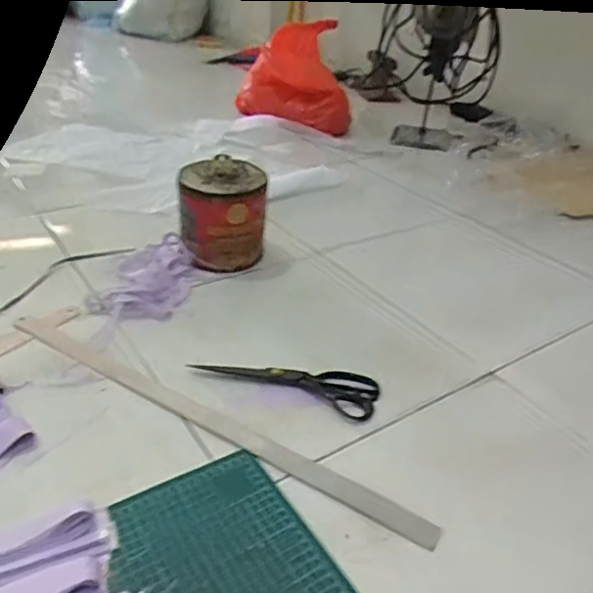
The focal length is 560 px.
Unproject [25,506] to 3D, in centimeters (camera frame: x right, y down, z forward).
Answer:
(-27.3, 21.1, 56.5)

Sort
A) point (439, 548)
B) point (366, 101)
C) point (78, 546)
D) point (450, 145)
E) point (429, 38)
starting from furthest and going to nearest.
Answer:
point (366, 101) → point (450, 145) → point (429, 38) → point (439, 548) → point (78, 546)

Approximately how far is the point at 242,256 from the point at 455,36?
79.5 cm

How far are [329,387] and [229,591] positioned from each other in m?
0.279

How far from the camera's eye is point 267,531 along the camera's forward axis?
54.1 cm

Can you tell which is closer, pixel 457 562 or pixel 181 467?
pixel 457 562

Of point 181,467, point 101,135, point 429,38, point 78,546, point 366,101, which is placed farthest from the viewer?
point 366,101

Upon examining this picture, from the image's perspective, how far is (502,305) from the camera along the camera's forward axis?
1068 millimetres

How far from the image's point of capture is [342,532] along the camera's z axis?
0.550 m

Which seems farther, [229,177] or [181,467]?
[229,177]

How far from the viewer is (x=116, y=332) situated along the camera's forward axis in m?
0.769

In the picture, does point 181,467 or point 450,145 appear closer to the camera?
point 181,467

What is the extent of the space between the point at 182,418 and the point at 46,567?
218mm

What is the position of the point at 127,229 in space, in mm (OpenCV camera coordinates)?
(-346, -137, 1150)

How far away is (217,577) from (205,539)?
0.128 feet

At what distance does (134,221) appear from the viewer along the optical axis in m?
1.142

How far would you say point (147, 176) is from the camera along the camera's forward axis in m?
1.290

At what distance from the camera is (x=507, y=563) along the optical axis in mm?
546

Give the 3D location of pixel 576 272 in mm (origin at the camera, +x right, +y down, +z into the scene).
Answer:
(527, -45, 1054)

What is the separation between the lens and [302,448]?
0.655 m

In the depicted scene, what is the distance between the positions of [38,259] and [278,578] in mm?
691

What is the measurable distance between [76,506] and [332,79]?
4.321 feet

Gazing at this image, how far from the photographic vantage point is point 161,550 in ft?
1.681
